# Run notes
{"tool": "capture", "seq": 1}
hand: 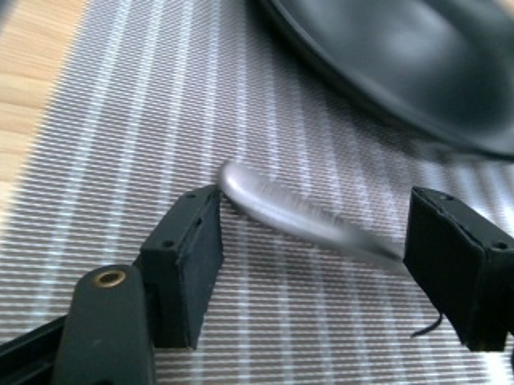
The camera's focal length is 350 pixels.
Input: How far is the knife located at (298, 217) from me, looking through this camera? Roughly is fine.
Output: 12 cm or so.
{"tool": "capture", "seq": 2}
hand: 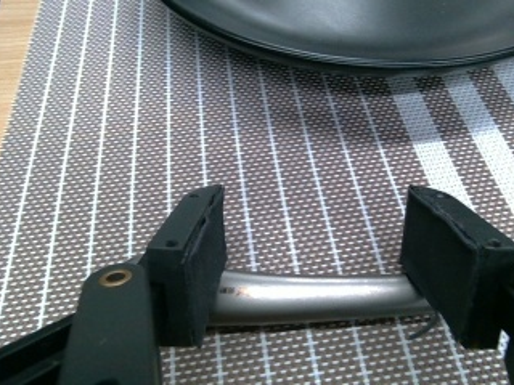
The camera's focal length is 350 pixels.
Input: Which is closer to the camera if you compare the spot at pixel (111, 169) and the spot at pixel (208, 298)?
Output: Closer: the spot at pixel (208, 298)
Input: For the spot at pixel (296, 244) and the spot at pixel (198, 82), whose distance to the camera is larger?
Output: Looks like the spot at pixel (198, 82).
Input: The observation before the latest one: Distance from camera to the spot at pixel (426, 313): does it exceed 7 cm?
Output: Yes.
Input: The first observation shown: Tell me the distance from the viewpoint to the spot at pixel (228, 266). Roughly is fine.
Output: I'd say 11 cm.
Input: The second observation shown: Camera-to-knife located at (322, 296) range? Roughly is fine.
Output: Its depth is about 10 cm.
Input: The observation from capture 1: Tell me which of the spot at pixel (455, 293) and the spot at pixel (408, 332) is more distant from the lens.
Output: The spot at pixel (408, 332) sits farther back.
